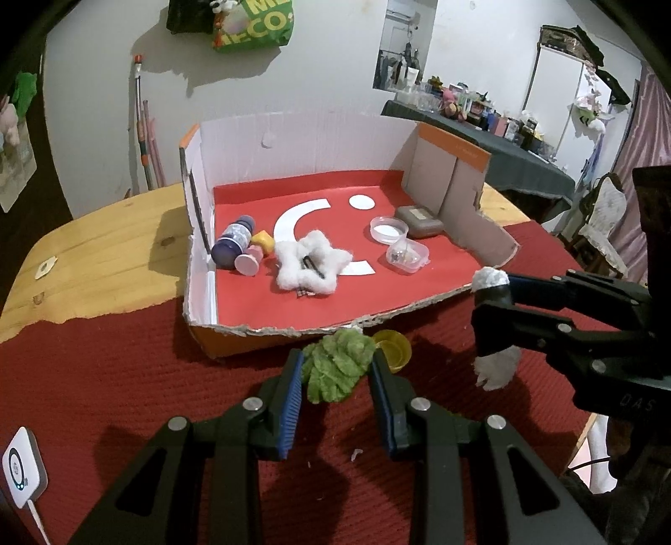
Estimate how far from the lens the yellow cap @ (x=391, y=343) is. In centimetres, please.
17.5 cm
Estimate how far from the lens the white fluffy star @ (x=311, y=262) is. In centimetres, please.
21.3 cm
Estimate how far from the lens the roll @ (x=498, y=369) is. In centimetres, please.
11.8 cm
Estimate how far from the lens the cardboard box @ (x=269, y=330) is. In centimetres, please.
13.1 cm
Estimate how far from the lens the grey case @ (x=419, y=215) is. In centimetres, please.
26.7 cm
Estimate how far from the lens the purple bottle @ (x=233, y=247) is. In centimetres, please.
19.6 cm
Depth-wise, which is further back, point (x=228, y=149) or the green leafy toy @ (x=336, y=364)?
Point (x=228, y=149)
